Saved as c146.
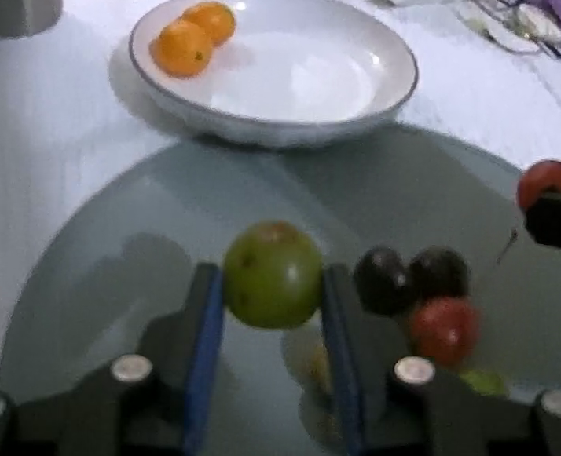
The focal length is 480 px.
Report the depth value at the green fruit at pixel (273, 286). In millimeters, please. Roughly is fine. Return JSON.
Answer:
{"result_mm": 115}
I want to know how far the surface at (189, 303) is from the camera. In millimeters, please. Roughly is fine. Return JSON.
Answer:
{"result_mm": 105}
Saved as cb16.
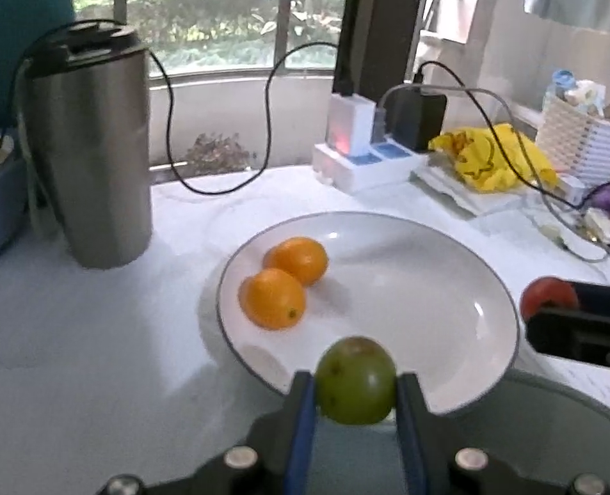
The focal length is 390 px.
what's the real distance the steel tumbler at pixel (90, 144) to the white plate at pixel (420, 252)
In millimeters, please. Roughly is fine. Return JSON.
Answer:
{"result_mm": 240}
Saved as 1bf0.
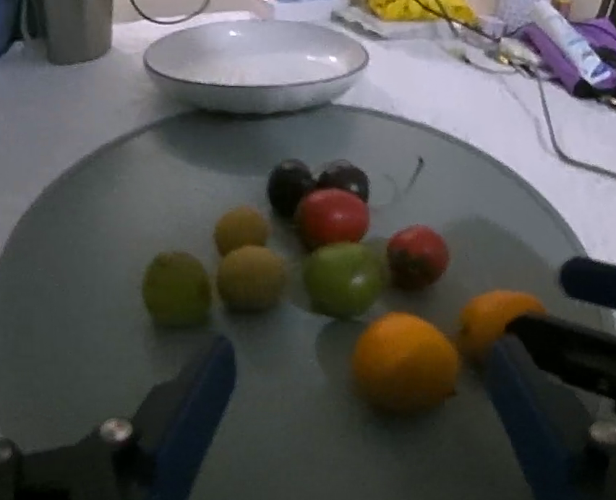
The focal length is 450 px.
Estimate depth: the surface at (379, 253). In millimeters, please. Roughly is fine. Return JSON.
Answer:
{"result_mm": 212}
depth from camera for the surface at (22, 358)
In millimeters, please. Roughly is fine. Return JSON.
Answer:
{"result_mm": 151}
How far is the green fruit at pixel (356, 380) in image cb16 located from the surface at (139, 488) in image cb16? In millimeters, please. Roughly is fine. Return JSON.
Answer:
{"result_mm": 68}
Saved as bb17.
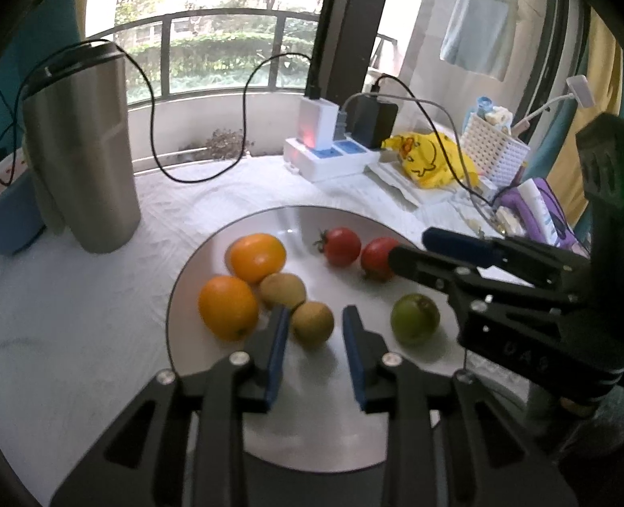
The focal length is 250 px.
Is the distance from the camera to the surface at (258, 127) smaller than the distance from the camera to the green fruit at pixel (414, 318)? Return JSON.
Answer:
{"result": false}
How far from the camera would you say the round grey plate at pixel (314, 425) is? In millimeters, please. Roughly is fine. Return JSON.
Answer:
{"result_mm": 106}
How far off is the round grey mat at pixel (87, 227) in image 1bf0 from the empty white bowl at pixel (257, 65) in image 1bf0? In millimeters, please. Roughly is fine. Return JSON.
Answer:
{"result_mm": 222}
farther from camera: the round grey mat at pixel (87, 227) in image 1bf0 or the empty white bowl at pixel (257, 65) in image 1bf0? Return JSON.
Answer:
{"result": "empty white bowl"}
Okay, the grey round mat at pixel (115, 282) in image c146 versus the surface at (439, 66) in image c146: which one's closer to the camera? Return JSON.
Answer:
{"result": "grey round mat at pixel (115, 282) in image c146"}
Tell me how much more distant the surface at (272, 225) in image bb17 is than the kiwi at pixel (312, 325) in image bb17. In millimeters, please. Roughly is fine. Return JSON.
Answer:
{"result_mm": 57}
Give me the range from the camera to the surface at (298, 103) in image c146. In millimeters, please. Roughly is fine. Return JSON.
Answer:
{"result_mm": 280}
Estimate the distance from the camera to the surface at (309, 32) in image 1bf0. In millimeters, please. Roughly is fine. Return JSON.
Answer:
{"result_mm": 377}
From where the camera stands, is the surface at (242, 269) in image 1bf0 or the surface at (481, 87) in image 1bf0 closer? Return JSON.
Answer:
{"result": "surface at (242, 269) in image 1bf0"}
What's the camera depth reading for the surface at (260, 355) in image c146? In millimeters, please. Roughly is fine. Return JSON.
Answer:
{"result_mm": 181}
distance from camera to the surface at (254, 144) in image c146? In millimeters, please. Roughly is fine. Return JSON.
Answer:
{"result_mm": 237}
